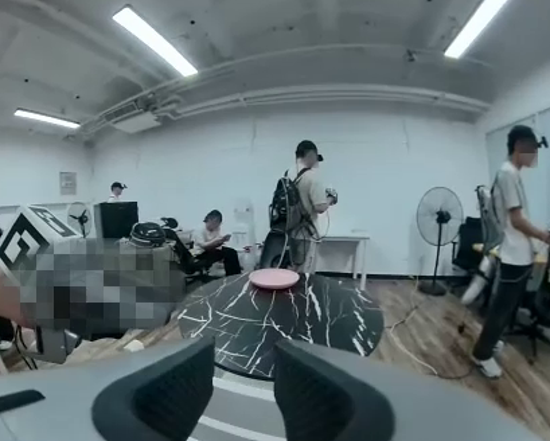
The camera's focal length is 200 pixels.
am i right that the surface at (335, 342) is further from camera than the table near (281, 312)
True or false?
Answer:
False
